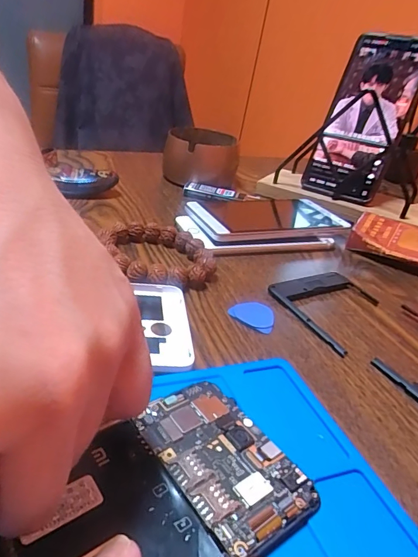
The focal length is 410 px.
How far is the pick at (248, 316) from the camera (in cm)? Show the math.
Edges: (228, 308), (272, 329)
Physical size ≈ 3.2 cm
Size in the image = √((272 - 228)² + (329 - 308)²) = 49 px
Depth = focal length × physical size / size in the image = 410 × 3.2 / 49 = 26.8 cm
